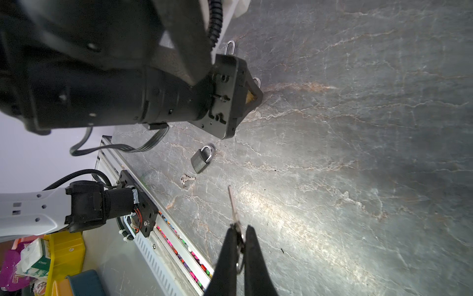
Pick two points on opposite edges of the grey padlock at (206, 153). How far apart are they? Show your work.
True size ≈ 5.4 cm
Opposite edges: (193, 167), (214, 146)
Apparent size = sqrt((214 - 193)^2 + (167 - 146)^2) = 30 px
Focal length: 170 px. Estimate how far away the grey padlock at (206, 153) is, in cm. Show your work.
Depth = focal length * true size / apparent size = 170 * 5.4 / 30 = 30.6 cm
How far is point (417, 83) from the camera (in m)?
0.156
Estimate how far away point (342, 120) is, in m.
0.188
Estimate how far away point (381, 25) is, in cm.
17.5
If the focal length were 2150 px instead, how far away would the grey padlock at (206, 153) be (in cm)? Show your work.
Depth = focal length * true size / apparent size = 2150 * 5.4 / 30 = 387.0 cm
